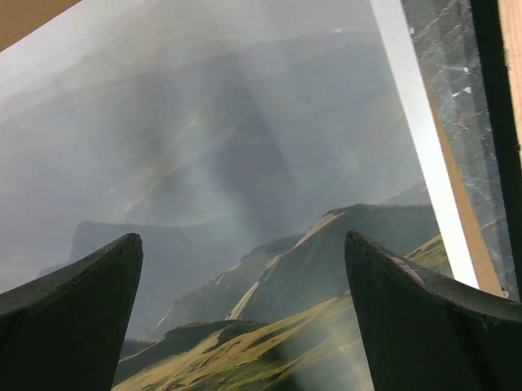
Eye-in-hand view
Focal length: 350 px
Does the thin brown board at pixel (520, 24) appear on the right-hand side relative to the gripper? True or false?
True
Moving forward 12cm along where it's aimed, does the hand stay short of the thin brown board at pixel (520, 24)? True or false?
False
